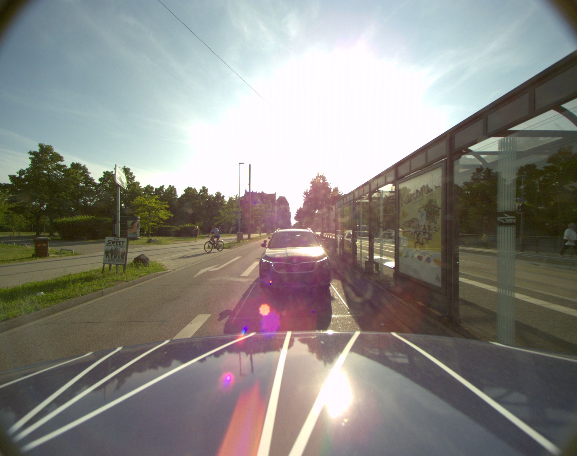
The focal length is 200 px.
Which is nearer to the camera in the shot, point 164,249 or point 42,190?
point 164,249

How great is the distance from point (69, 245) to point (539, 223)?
4891 cm

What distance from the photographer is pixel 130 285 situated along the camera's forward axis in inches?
235

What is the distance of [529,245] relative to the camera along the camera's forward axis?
1184 cm

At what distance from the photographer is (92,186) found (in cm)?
3843

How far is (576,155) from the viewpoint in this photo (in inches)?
108

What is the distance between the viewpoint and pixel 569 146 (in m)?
2.58

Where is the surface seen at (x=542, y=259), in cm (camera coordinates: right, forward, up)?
(1176, 944, -135)

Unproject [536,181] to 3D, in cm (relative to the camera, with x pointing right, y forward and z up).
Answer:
(2184, 1790, 428)

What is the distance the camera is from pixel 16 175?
28.5 m

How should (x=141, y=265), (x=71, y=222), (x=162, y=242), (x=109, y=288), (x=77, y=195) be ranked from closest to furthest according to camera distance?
(x=109, y=288)
(x=141, y=265)
(x=162, y=242)
(x=71, y=222)
(x=77, y=195)

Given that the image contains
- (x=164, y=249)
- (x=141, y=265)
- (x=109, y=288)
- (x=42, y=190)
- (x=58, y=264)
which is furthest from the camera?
(x=42, y=190)

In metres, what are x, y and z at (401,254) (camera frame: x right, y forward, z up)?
(2.09, 3.77, -0.45)

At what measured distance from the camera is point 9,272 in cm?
692

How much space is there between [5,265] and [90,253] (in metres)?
4.22

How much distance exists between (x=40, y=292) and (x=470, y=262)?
16.4 metres

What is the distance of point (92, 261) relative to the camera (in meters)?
9.42

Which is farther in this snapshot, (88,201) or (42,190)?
(88,201)

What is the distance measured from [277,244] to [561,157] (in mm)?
6635

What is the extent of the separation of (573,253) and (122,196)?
55011 mm

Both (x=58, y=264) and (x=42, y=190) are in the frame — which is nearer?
(x=58, y=264)

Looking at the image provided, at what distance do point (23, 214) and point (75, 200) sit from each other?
8424mm

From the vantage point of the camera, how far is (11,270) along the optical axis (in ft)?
23.8
